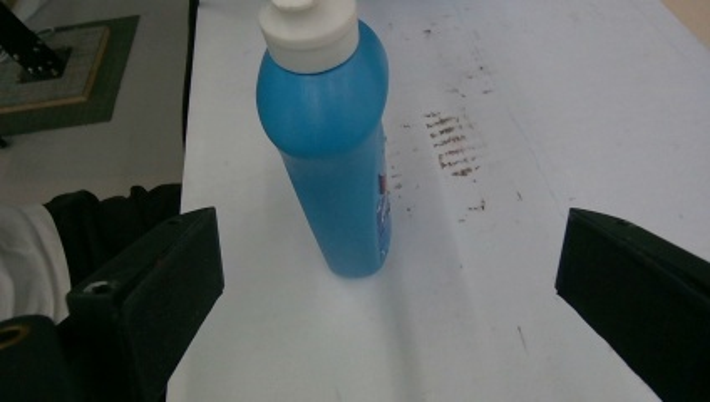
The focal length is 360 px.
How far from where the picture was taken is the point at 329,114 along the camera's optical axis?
12.8 cm

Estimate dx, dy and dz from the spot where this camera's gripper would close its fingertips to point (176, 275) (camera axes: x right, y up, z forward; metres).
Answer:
(-0.044, -0.007, -0.040)

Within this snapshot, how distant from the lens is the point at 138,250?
0.233ft

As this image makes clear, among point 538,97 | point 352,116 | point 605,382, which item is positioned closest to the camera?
point 352,116

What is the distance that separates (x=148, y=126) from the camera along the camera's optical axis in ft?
4.205

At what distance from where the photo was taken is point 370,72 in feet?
0.432

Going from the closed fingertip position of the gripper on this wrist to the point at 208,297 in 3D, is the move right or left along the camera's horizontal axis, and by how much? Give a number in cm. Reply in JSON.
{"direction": "left", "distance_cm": 4.4}

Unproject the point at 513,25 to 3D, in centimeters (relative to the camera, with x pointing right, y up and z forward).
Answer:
(16.8, 18.5, 37.9)

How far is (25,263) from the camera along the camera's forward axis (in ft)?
1.211

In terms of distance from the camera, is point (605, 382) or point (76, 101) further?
point (76, 101)

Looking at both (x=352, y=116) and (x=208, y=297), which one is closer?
(x=208, y=297)

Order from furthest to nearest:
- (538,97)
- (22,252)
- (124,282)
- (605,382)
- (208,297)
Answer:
(22,252)
(538,97)
(605,382)
(208,297)
(124,282)

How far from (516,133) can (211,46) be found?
0.334 metres

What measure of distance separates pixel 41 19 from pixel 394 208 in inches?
84.93

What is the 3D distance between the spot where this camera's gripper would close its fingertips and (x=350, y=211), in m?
0.066

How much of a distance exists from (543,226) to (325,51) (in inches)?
8.90

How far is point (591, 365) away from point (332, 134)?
222mm

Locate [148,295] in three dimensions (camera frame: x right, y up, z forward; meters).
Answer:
(-0.036, -0.016, 0.063)

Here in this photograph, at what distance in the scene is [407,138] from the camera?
1.049ft

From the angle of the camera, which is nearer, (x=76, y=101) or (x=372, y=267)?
(x=372, y=267)

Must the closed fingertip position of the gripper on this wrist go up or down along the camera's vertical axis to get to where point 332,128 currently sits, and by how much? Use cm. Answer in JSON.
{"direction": "up", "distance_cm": 3.5}

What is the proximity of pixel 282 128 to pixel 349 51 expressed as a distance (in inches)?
1.41

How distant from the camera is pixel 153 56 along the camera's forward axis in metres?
1.460

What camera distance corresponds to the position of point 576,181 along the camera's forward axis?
0.939 feet

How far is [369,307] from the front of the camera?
0.254m

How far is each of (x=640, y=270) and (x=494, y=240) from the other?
0.673 ft

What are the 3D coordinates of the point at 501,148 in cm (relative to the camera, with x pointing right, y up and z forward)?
(12.6, 4.5, 30.7)
